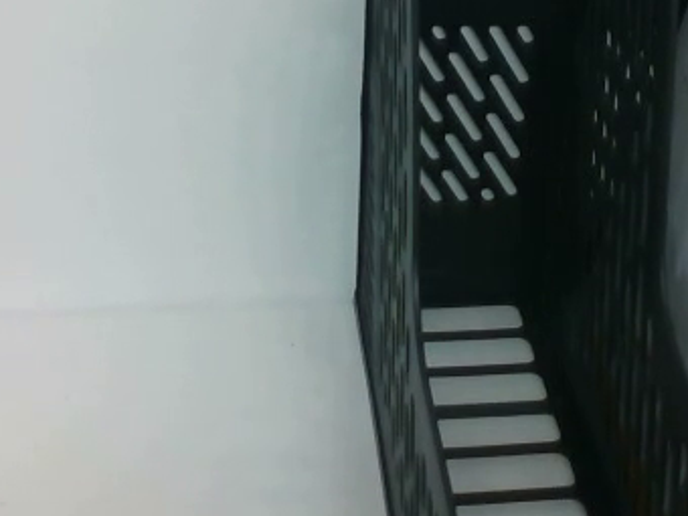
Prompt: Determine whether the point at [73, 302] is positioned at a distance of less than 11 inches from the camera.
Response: no

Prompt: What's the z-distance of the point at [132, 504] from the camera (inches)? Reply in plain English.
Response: Looking through the camera, the point at [132, 504] is about 20.0 inches away.

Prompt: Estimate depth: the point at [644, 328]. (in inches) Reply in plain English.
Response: The estimated depth of the point at [644, 328] from the camera is 17.4 inches.

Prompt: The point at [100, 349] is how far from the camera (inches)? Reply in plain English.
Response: The point at [100, 349] is at a depth of 23.1 inches.

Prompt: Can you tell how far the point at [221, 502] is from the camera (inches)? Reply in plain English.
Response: The point at [221, 502] is at a depth of 20.0 inches.

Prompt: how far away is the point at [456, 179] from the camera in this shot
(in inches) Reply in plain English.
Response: The camera sees the point at [456, 179] at a depth of 20.9 inches.

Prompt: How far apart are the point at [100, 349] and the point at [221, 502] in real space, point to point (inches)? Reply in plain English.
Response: A string stretched from the point at [100, 349] to the point at [221, 502] would measure 4.6 inches.

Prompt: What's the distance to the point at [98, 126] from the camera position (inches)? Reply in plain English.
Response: The camera sees the point at [98, 126] at a depth of 20.4 inches.

